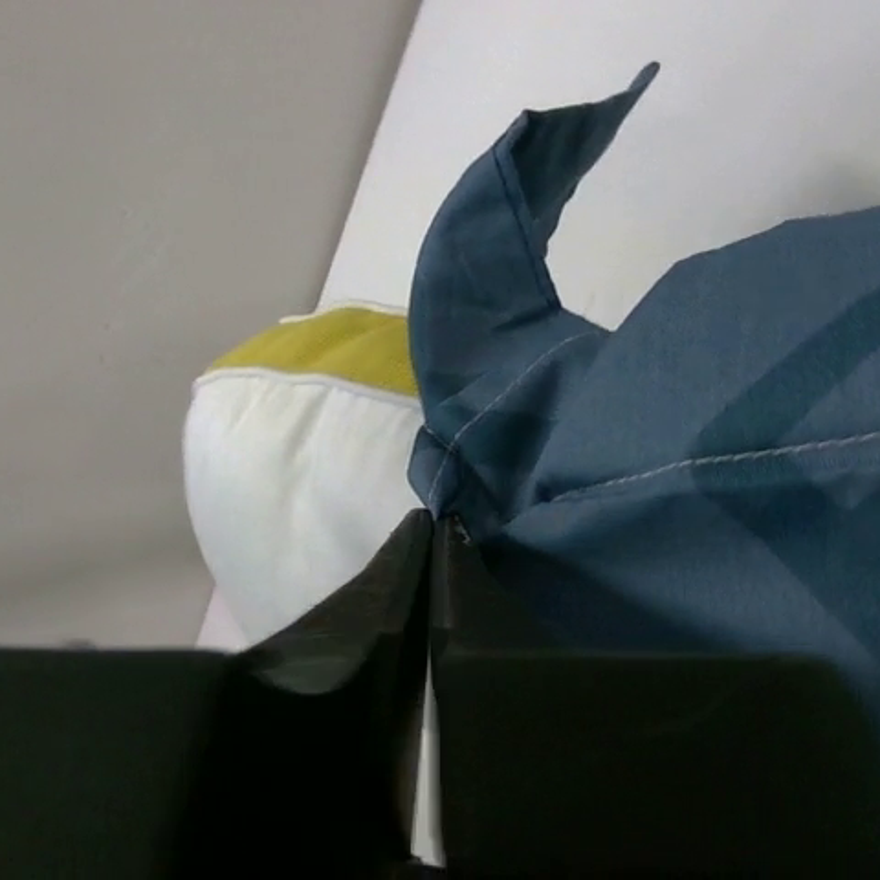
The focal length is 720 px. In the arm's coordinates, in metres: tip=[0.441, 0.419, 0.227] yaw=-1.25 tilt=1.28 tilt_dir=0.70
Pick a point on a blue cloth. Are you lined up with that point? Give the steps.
Blue cloth: pixel (783, 462)
Where the gripper would land if lowered vertically: (866, 561)
Error right in the picture ≈ 0.051 m (measured parallel to the ground, though from here the point appears left of the landing spot)
Error up in the picture ≈ 0.013 m
Picture right, in the arm's axes = (cos(yaw), sin(yaw)) = (cos(-1.25), sin(-1.25)) = (0.315, -0.949)
Picture up, in the arm's axes = (-sin(yaw), cos(yaw)) = (0.949, 0.315)
Move = error right · picture right + error up · picture up = 0.051 · (0.315, -0.949) + 0.013 · (0.949, 0.315) = (0.028, -0.044) m
Goal = tip + move = (0.441, 0.419) + (0.028, -0.044) = (0.469, 0.375) m
Distance to move = √(0.028² + (-0.044)²) = 0.052 m
Lined up (within 0.02 m)? 0.052 ≥ 0.02, so no
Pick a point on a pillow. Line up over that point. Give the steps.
Pillow: pixel (307, 417)
Where the gripper would land if lowered vertically: (866, 561)
Error right in the picture ≈ -0.045 m
Error up in the picture ≈ 0.032 m
Picture right, in the arm's axes = (cos(yaw), sin(yaw)) = (cos(-1.25), sin(-1.25)) = (0.315, -0.949)
Picture up, in the arm's axes = (-sin(yaw), cos(yaw)) = (0.949, 0.315)
Move = error right · picture right + error up · picture up = -0.045 · (0.315, -0.949) + 0.032 · (0.949, 0.315) = (0.016, 0.053) m
Goal = tip + move = (0.441, 0.419) + (0.016, 0.053) = (0.457, 0.472) m
Distance to move = √(0.016² + 0.053²) = 0.055 m
Lined up before moving (within 0.02 m)? 0.055 ≥ 0.02, so no
